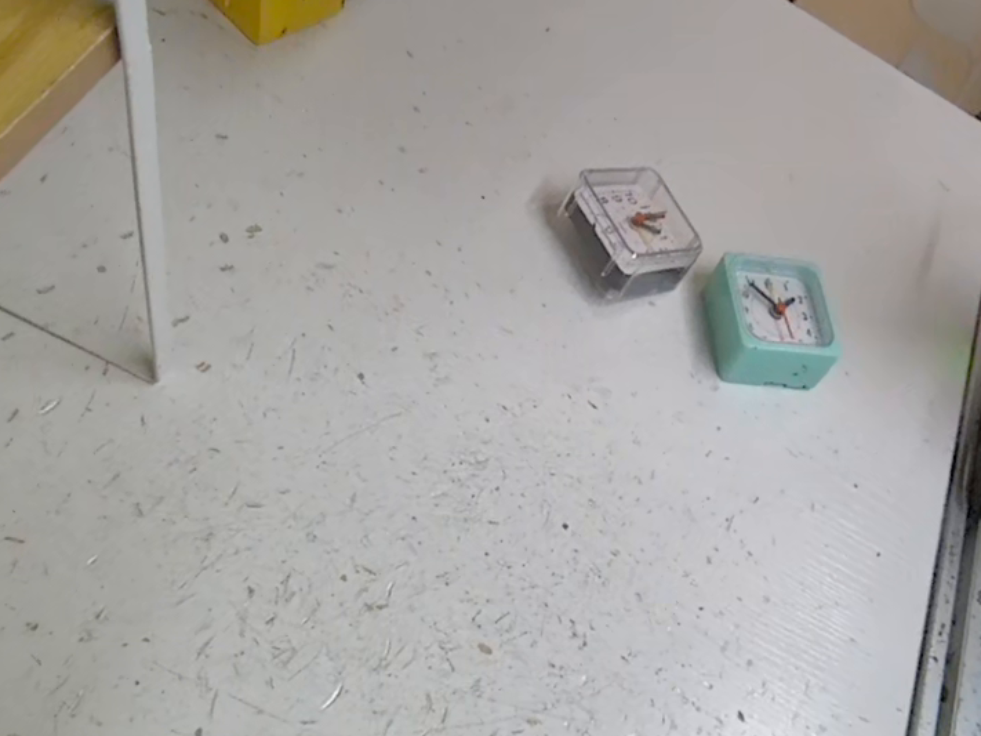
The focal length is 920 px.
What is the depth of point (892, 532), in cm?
47.2
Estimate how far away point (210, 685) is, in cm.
33.5
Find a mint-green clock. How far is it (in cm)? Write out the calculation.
Location: (771, 327)
Endpoints: (706, 315), (835, 327)
Apparent size = √((835 - 706)² + (327 - 315)²) = 130 px
Actual size ≈ 6.9 cm
Depth = focal length × actual size / apparent size = 920 × 6.9 / 130 = 48.8 cm
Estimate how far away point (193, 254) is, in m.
0.41
